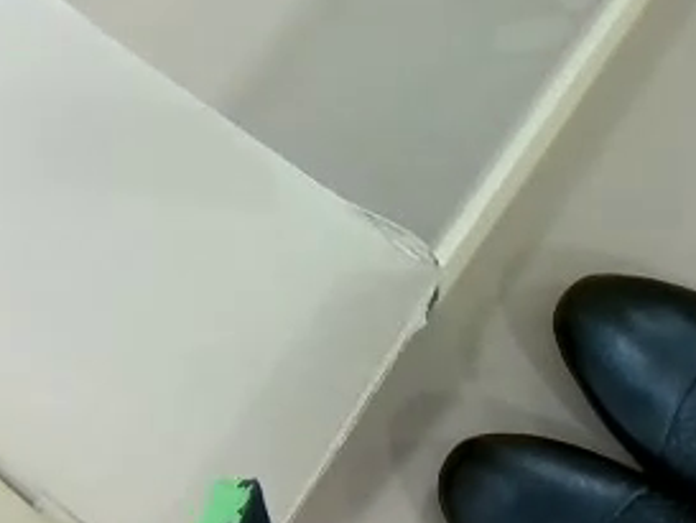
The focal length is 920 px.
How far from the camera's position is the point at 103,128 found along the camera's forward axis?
31.6 cm

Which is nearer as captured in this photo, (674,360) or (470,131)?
(674,360)

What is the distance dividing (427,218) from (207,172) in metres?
0.137

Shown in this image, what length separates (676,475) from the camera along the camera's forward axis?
0.347m

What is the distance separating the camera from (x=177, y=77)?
1.418 feet

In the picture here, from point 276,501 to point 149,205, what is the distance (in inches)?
4.31

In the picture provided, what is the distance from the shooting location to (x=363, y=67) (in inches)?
16.85

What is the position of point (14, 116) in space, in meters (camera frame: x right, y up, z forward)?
(-0.127, 0.051, 0.331)

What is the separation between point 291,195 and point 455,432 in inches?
5.98

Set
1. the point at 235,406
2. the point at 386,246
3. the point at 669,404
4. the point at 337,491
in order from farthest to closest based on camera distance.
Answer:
the point at 337,491
the point at 669,404
the point at 235,406
the point at 386,246

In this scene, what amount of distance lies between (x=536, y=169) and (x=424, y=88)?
0.065 metres

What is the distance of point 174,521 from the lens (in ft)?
1.188

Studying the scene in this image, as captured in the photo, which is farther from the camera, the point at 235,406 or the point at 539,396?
the point at 539,396

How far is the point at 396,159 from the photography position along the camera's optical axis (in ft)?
1.375

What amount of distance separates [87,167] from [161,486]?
12.5 centimetres

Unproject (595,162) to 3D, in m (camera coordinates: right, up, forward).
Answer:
(0.113, 0.045, 0.413)

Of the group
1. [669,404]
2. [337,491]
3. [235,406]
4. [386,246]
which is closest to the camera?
[386,246]

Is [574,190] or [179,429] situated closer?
[179,429]

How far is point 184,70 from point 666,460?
0.914 feet

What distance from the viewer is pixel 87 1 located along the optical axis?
0.442 meters

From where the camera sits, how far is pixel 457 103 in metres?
0.422

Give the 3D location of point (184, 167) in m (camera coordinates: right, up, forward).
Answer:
(-0.055, 0.030, 0.306)

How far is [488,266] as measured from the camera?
0.408m
